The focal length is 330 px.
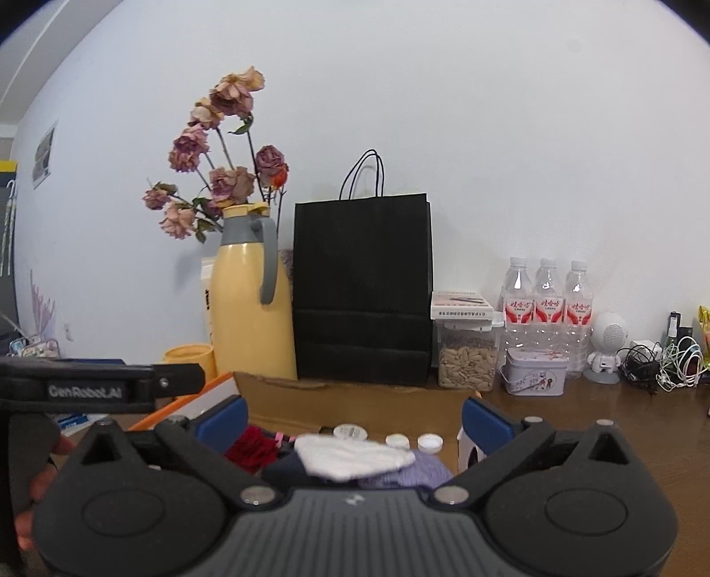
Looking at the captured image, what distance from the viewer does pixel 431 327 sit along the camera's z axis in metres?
0.554

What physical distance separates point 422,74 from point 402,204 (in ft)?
1.122

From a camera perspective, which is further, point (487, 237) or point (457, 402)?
point (487, 237)

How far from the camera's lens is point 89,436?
2.53 inches

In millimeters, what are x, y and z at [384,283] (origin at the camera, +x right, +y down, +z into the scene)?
(50, -62, 558)

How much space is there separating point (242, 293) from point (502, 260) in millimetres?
478

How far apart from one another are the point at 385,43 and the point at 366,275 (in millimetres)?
555

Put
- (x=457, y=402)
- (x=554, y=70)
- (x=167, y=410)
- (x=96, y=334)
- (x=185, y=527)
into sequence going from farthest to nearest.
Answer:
1. (x=96, y=334)
2. (x=554, y=70)
3. (x=457, y=402)
4. (x=167, y=410)
5. (x=185, y=527)

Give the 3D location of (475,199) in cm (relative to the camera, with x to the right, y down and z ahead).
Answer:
(23.3, -23.7, 58.5)

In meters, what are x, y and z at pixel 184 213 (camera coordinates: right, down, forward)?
(-0.321, -0.201, 0.538)

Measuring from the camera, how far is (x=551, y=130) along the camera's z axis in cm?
50.1

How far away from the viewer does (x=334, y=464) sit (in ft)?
0.625

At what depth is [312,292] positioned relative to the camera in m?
0.606

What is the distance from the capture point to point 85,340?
1.096 m

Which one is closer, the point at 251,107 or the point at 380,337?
the point at 251,107

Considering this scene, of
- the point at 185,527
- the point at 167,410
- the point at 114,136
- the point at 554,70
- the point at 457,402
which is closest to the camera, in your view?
the point at 185,527

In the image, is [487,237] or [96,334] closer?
[487,237]

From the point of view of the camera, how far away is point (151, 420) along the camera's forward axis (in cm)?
27.5

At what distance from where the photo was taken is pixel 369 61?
1.883 feet

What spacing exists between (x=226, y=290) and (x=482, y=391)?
0.446m

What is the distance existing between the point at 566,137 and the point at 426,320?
48.7 centimetres

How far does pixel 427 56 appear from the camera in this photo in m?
0.535

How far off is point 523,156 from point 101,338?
1.499 meters
